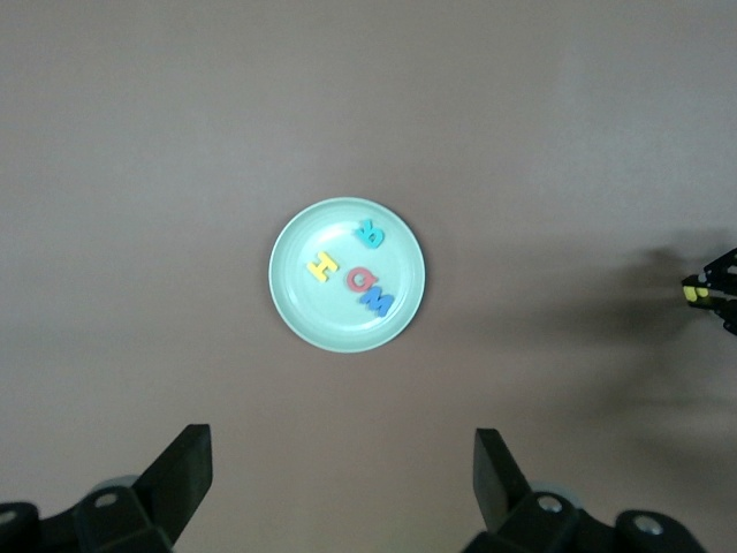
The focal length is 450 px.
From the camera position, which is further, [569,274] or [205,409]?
[205,409]

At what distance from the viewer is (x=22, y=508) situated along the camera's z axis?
10.0 cm

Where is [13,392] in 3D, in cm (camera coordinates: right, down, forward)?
(-51.4, 15.9, 63.3)

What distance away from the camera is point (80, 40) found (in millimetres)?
557

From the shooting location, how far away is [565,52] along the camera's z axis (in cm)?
54.5

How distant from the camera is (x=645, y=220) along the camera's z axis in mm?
575

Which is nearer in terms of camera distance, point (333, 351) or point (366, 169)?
point (366, 169)

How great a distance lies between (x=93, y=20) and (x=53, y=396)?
0.51 m

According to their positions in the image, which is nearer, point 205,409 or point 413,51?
point 413,51

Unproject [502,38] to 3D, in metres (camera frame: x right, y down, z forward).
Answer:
(0.160, -0.298, 0.544)

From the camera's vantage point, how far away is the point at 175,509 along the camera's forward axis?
0.12 m

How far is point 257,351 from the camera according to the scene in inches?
24.23

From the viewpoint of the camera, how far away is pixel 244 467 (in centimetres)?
64.4

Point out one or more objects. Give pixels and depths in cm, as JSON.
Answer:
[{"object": "mint green plate", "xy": [298, 311], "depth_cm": 59.3}]

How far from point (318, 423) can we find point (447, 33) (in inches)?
21.21

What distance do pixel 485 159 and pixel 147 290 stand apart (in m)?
0.48

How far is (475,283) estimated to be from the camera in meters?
0.59

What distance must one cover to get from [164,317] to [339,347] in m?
0.25
